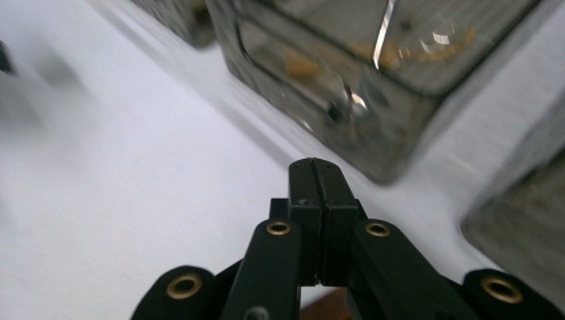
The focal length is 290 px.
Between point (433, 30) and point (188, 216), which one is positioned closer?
point (188, 216)

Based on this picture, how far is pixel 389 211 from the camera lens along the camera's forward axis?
157mm

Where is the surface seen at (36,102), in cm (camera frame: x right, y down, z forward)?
(-19.3, -4.6, 22.6)

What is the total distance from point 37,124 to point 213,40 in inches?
5.79

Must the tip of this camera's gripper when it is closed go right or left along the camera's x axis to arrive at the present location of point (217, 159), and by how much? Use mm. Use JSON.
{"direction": "left", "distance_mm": 50}

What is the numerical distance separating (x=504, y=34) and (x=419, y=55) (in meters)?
0.10

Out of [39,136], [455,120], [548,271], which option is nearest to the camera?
[548,271]

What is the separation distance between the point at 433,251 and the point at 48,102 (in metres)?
0.29

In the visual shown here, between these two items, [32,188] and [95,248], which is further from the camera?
[32,188]

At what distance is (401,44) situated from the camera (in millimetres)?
221

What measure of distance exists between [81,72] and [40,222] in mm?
130

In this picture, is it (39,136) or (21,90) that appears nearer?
(39,136)

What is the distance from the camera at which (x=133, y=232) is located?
16.4cm

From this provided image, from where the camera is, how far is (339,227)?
0.243 ft

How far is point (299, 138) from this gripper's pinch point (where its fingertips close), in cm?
7.7

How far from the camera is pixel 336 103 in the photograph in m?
0.14

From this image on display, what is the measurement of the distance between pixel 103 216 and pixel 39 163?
0.07m

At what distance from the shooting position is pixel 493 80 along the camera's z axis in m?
0.20

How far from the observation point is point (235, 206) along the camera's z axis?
166 mm

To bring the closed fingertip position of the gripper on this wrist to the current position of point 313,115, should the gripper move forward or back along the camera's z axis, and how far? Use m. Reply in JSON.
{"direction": "forward", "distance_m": 0.055}

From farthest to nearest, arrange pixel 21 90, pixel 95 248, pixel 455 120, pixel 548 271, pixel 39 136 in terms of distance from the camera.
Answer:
pixel 21 90 > pixel 39 136 > pixel 455 120 > pixel 95 248 > pixel 548 271

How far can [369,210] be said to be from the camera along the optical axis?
0.16m

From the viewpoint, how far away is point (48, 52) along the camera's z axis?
0.26 m

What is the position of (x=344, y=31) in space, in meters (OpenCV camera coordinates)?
(0.050, -0.104, 0.234)

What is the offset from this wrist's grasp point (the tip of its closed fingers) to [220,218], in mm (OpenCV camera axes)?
(-44, 26, 51)

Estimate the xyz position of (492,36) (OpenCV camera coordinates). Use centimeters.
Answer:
(15.8, -9.3, 21.7)

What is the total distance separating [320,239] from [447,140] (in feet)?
0.46
